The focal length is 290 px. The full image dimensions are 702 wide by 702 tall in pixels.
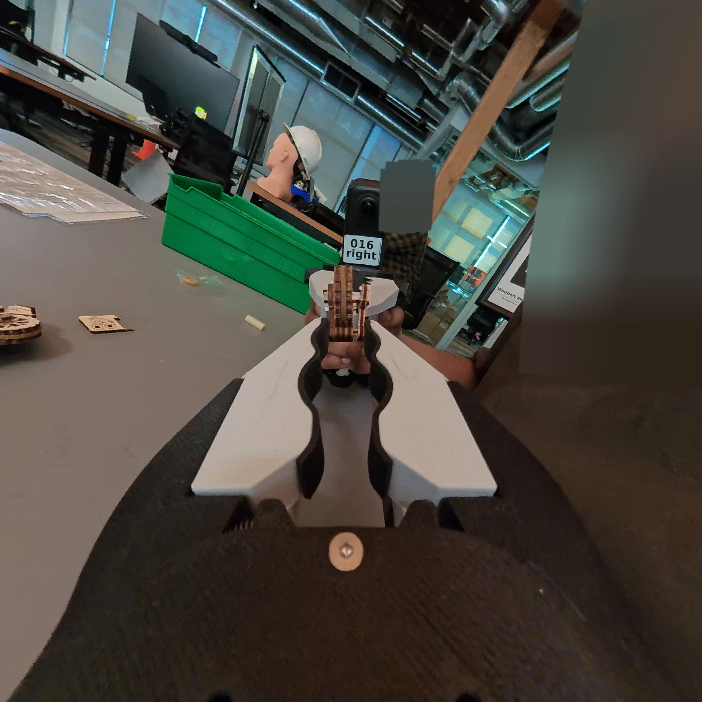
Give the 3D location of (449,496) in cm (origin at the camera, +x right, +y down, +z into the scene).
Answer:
(2.1, 3.1, 6.3)

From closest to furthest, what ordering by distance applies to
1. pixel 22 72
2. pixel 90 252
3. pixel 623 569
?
1. pixel 623 569
2. pixel 90 252
3. pixel 22 72

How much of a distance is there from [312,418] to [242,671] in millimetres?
48

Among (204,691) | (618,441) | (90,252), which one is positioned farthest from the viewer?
(90,252)

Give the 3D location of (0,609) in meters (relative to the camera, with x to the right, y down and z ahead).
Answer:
(-0.126, 0.093, 0.106)

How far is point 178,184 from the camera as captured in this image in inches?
17.74

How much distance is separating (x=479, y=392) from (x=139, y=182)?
11.106 feet

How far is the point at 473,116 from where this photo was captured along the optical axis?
2.364m

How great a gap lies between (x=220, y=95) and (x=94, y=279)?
6.009 metres

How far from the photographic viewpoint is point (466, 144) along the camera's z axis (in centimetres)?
241.3

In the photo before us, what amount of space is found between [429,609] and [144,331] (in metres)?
0.310

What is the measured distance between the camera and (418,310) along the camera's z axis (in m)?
2.408

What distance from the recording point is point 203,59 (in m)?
4.359

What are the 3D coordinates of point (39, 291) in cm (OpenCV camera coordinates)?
(-26.1, -4.9, 24.7)

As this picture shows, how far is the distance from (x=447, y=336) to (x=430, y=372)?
3.922m

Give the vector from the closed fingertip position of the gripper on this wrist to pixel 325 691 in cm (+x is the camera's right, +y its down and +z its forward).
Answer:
(-0.3, 5.7, -11.6)

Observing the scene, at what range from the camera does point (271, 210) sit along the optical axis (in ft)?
5.488

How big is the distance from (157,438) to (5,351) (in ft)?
0.362

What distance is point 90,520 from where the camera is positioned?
0.459 ft

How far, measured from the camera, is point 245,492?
63 mm

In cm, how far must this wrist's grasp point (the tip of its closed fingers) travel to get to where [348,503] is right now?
15.0

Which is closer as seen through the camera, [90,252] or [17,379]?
[17,379]

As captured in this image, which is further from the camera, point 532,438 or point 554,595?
point 532,438

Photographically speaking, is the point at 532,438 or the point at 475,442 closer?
the point at 475,442

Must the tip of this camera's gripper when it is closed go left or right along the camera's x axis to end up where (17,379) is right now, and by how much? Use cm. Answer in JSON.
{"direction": "left", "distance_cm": 20.1}

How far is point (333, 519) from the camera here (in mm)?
208

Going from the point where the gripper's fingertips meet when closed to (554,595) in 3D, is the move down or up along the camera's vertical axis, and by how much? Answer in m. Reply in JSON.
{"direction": "down", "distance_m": 0.052}
